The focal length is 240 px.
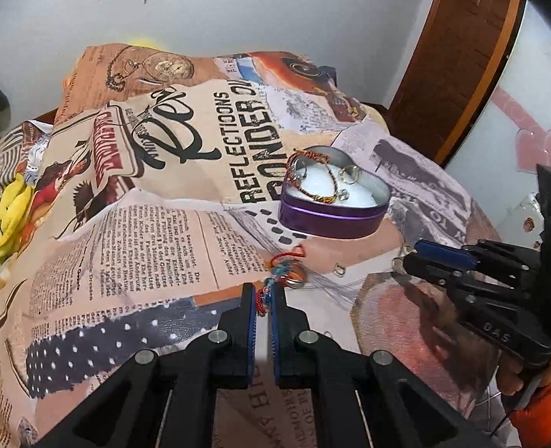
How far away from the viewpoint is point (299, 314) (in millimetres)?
95

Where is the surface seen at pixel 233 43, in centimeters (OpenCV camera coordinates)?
(-23.2, -106.3, 108.8)

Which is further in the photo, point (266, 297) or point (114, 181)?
point (114, 181)

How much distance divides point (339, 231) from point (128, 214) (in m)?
0.163

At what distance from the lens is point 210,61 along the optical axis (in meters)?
0.601

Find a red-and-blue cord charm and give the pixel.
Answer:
[278, 277]

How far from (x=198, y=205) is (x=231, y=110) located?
0.182 metres

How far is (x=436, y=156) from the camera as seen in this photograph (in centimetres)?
106.0

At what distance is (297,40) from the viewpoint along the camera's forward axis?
1.208m

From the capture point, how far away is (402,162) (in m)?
0.311

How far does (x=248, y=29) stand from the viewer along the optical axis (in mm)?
1042

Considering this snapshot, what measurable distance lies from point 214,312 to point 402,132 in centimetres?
228.2

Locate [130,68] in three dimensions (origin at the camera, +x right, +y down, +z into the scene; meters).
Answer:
(-0.314, -0.349, 0.372)

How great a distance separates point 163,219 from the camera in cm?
14.9

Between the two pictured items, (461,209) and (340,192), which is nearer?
(340,192)

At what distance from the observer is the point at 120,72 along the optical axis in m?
0.366

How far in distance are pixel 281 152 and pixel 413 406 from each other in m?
0.269

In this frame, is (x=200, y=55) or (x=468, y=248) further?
(x=200, y=55)
